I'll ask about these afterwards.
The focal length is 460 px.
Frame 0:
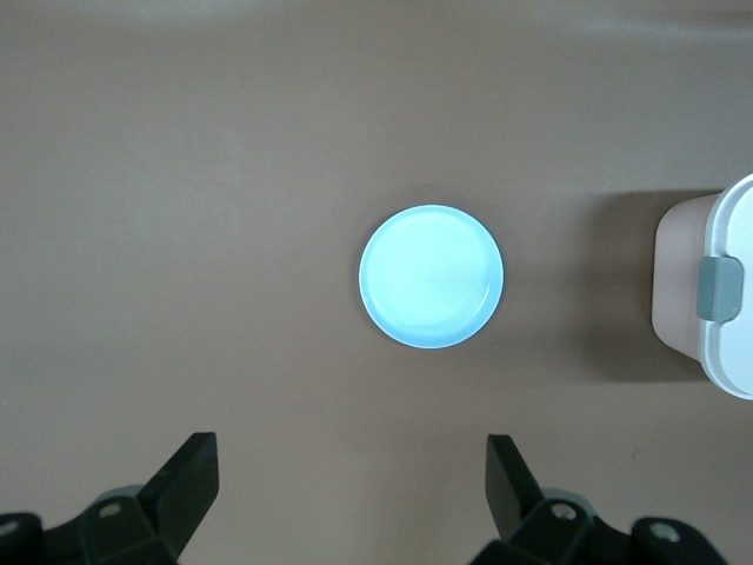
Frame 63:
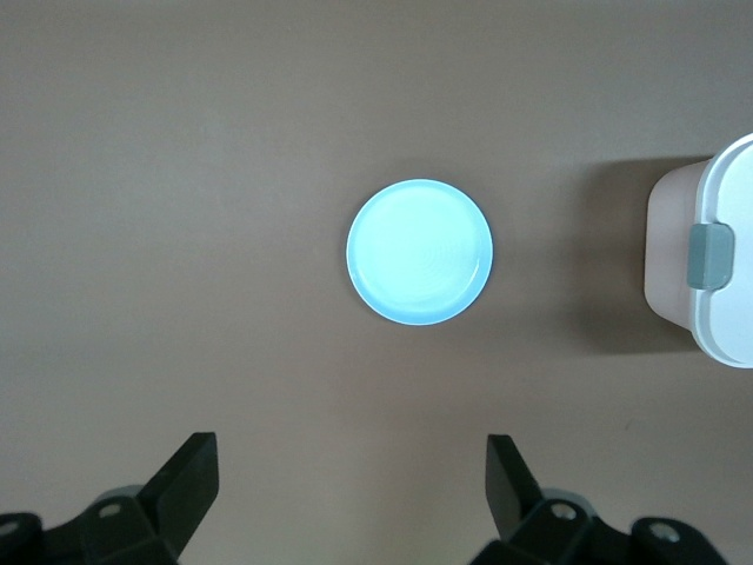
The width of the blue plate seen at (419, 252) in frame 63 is nineteen centimetres.
